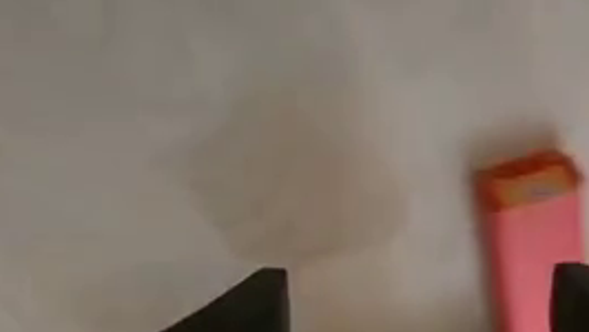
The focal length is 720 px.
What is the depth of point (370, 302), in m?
0.205
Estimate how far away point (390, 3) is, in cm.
14.5
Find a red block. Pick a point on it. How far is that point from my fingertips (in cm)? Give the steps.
Where the fingertips would meet: at (424, 290), depth ≈ 10.9 cm
Red block: at (530, 187), depth ≈ 17.5 cm
Forward = object depth − fingertip depth = 17.5 − 10.9 = 6.6 cm
Right of the fingertips ≈ 3.2 cm
Down from the fingertips ≈ -1.4 cm
Straight-line distance = √(forward² + right² + down²) = √(6.6² + 3.2² + (-1.4)²) = 7.5 cm
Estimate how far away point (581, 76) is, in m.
0.164
